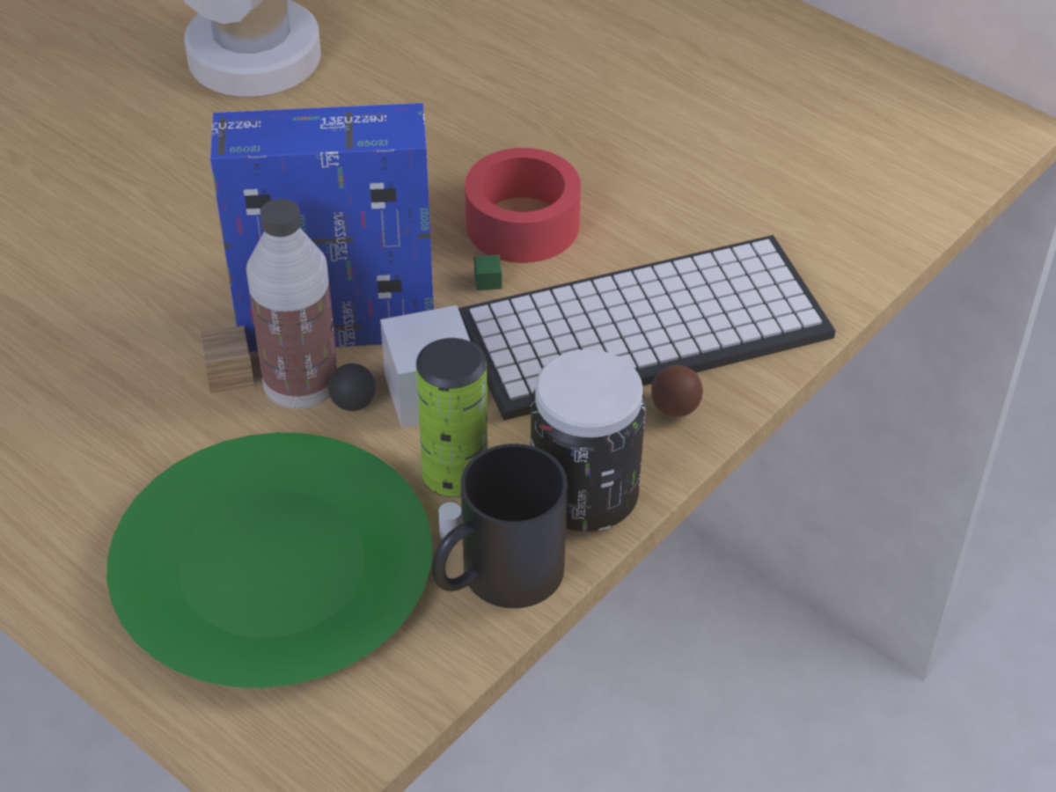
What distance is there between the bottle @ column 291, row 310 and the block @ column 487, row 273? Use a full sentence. The 3D distance between the bottle @ column 291, row 310 and the block @ column 487, row 273 comes to 0.23 meters.
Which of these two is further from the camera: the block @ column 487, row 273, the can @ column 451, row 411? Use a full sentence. Seen from the camera, of the block @ column 487, row 273 and the can @ column 451, row 411 the further one is the block.
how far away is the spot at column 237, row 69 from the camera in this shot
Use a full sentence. From the viewpoint of this photo, the spot at column 237, row 69 is 1.76 meters away.
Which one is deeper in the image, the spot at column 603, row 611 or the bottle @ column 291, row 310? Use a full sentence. Of the bottle @ column 291, row 310 and the spot at column 603, row 611, the one farther from the camera is the spot at column 603, row 611.
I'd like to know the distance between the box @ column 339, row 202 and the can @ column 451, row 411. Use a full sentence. Taking depth into account, the box @ column 339, row 202 and the can @ column 451, row 411 are 0.20 meters apart.
